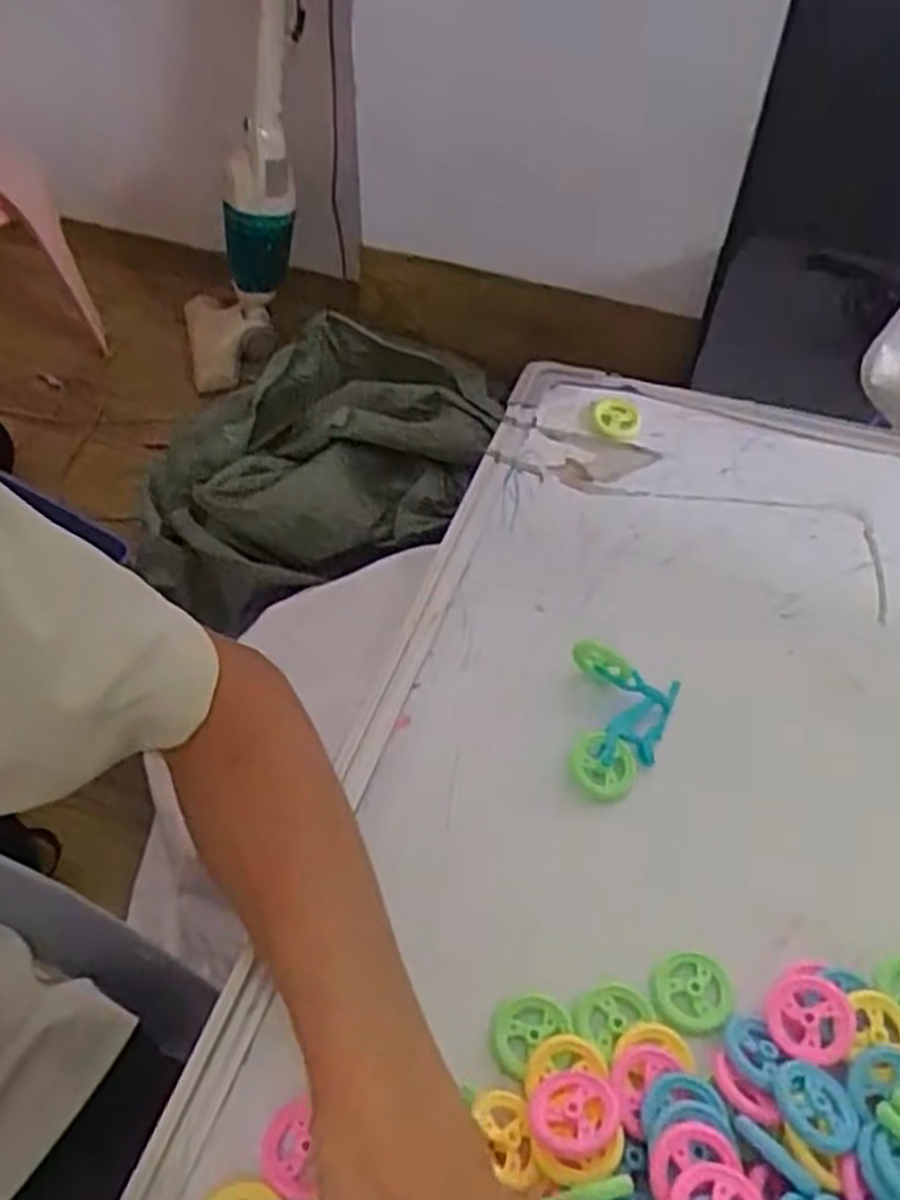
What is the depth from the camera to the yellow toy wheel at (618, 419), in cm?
57.3
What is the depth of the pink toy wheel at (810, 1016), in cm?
32.9
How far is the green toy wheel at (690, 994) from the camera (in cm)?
34.2
